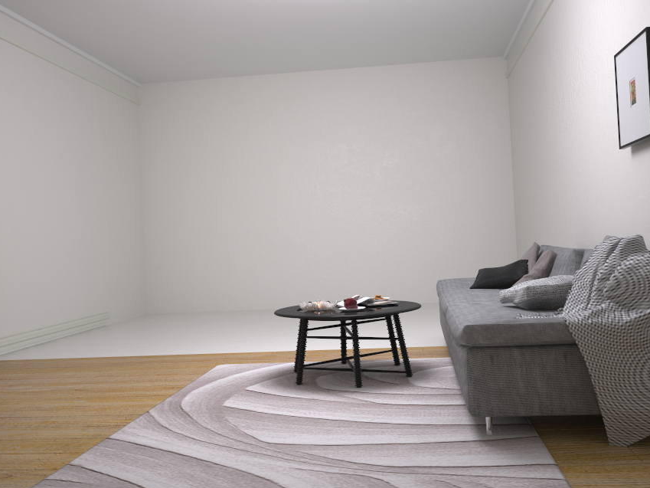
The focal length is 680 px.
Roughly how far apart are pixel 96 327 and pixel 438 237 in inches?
174

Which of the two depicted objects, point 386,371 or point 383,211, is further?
point 383,211

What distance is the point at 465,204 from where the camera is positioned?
8.96 m

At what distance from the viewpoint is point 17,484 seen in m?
2.65

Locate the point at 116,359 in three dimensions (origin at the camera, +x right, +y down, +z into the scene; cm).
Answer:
(-168, 93, 556)

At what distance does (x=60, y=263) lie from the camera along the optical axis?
23.9ft

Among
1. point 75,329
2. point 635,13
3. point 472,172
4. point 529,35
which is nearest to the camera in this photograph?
point 635,13

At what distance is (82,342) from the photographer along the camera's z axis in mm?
6867

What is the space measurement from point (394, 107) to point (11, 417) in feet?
21.5

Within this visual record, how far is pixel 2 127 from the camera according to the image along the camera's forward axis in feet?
20.8

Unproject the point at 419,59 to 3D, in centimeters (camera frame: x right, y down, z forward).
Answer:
(124, -243, 883)

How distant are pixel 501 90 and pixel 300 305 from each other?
5.69m

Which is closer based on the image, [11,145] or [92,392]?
[92,392]

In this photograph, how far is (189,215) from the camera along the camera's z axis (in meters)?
9.44

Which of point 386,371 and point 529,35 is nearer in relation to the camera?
point 386,371

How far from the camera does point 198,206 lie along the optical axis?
9427 mm

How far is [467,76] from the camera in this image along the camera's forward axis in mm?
8931

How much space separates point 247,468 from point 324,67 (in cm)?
718

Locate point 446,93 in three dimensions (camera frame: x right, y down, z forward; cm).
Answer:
(162, -200, 897)

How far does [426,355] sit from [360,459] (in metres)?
2.40

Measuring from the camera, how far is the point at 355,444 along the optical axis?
2.87 meters

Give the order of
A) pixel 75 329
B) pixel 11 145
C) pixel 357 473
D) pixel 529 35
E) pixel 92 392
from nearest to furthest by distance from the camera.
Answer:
pixel 357 473, pixel 92 392, pixel 11 145, pixel 529 35, pixel 75 329

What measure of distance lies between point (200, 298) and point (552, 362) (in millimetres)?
7144
